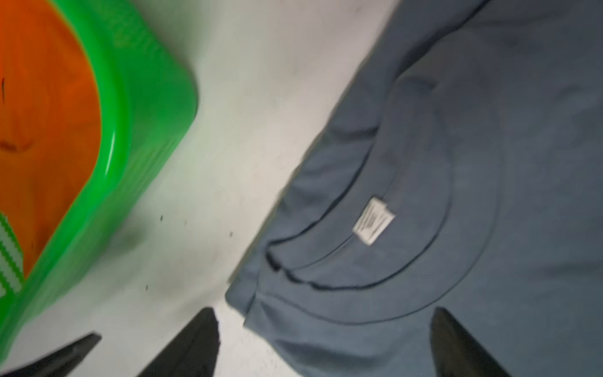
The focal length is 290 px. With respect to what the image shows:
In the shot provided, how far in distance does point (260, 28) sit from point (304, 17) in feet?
0.12

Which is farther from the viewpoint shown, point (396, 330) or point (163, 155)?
point (163, 155)

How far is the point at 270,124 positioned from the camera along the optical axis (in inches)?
8.71

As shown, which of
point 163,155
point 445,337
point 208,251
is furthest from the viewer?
point 208,251

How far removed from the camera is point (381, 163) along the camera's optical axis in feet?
0.61

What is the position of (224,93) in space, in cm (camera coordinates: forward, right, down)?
(23.3, -6.1, -7.2)

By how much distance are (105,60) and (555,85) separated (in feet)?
0.76

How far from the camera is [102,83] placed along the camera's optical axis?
0.15 metres

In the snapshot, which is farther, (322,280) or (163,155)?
(163,155)

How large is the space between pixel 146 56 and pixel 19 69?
0.18m

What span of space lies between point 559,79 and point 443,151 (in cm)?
6.5

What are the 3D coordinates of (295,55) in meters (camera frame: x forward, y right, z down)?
(0.199, -0.004, -0.089)

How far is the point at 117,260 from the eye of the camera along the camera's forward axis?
34.8 centimetres

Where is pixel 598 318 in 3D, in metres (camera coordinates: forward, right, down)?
(0.154, 0.163, 0.066)

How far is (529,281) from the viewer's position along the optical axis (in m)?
0.16

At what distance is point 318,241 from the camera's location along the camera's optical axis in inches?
8.42

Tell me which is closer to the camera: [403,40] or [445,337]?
[445,337]

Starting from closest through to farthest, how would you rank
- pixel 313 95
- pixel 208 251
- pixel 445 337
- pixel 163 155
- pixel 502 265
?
pixel 445 337, pixel 502 265, pixel 313 95, pixel 163 155, pixel 208 251

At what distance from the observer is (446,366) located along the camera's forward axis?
3.35 inches

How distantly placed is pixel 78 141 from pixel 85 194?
0.479 feet

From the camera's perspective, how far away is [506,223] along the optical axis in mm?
160

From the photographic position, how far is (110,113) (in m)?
0.15

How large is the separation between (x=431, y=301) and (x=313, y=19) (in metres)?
0.19
